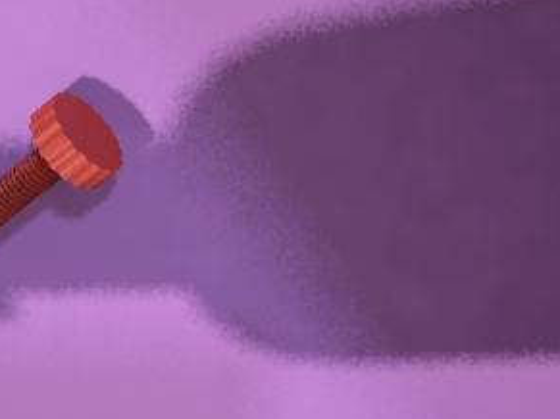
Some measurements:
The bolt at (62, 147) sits 7 cm from the camera.
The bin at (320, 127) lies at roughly 8 cm from the camera.
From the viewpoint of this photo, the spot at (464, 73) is 8 cm away.
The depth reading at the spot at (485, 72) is 8 cm.
